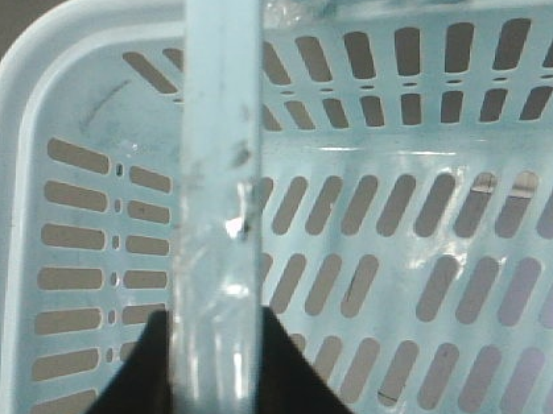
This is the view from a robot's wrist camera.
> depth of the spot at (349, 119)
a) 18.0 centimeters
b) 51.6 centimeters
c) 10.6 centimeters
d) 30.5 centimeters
d
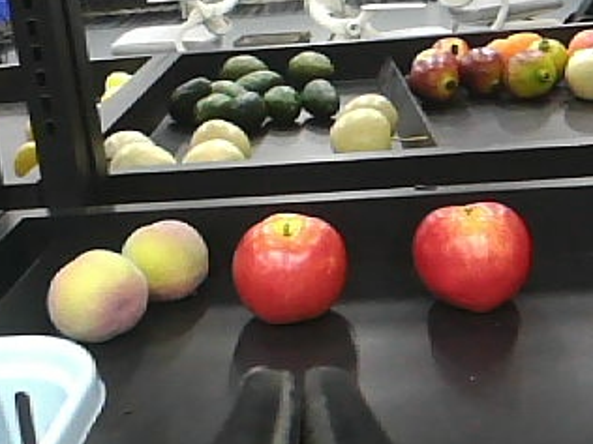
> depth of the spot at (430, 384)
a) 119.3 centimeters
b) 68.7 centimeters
b
